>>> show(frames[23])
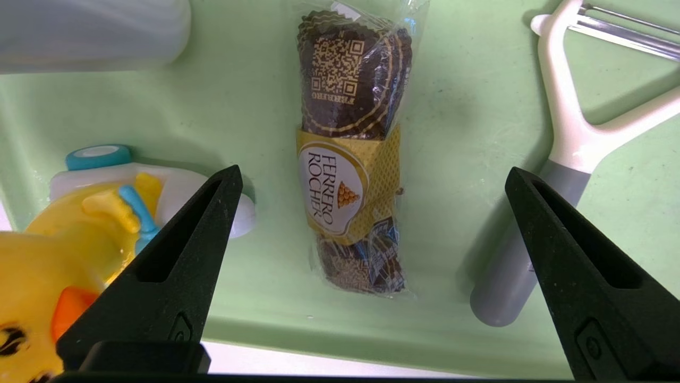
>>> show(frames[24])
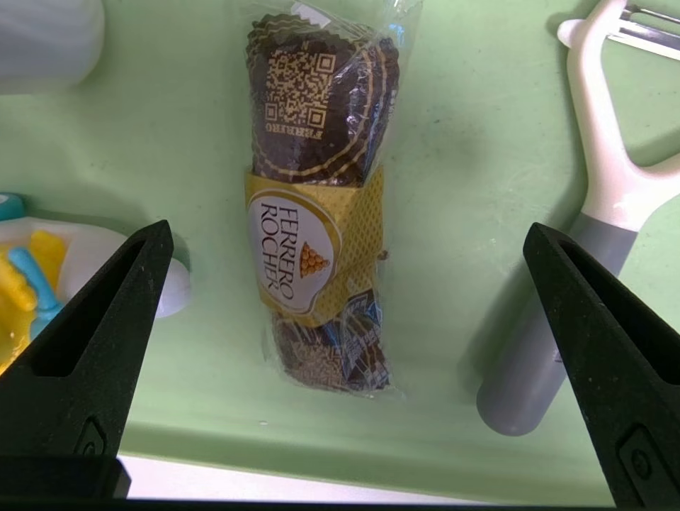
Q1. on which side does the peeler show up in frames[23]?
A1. Right

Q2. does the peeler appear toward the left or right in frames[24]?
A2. Right

